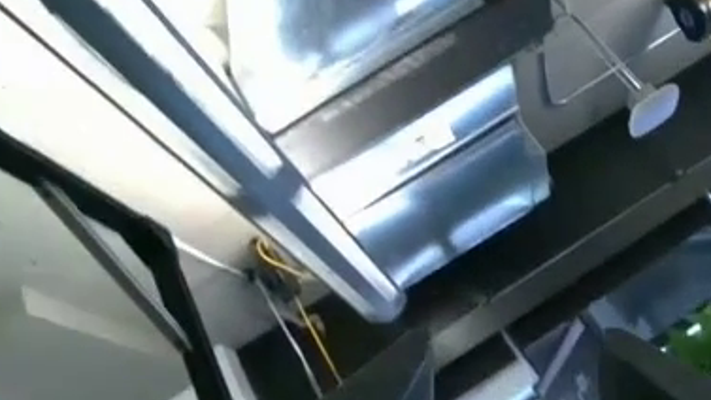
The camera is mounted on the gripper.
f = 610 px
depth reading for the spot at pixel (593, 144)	2.01m
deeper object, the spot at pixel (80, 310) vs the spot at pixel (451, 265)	the spot at pixel (451, 265)
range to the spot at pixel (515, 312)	1.85m
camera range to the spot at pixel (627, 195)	1.92m
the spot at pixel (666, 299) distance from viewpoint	1.80m
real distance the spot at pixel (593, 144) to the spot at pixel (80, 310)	1.59m
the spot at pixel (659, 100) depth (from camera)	1.77m
